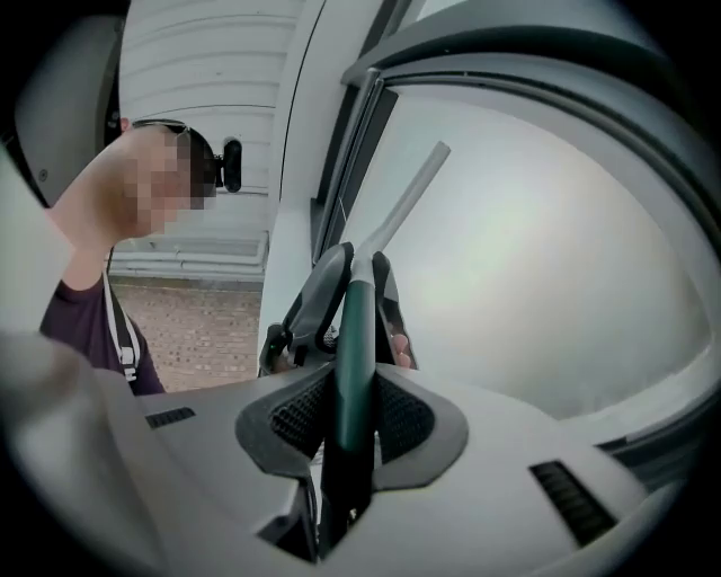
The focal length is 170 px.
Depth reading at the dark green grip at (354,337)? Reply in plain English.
The dark green grip at (354,337) has a depth from the camera of 10 cm.

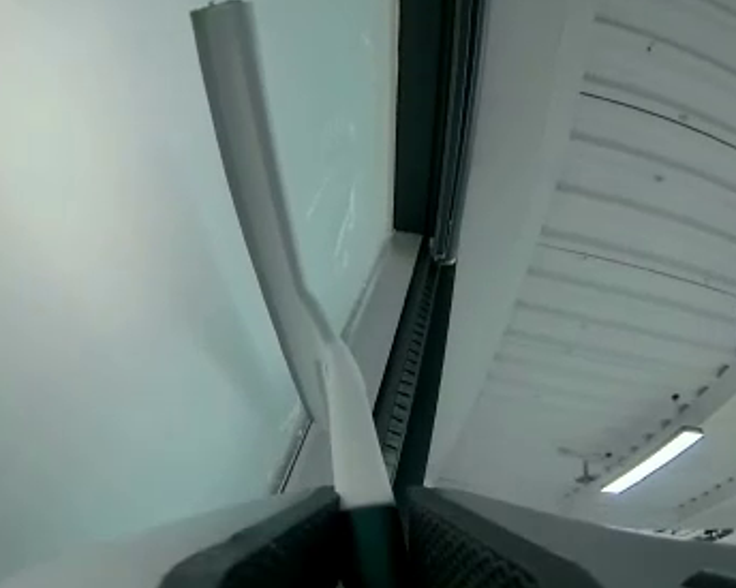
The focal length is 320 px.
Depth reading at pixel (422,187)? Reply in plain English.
Pixel (422,187) has a depth from the camera of 49 cm.

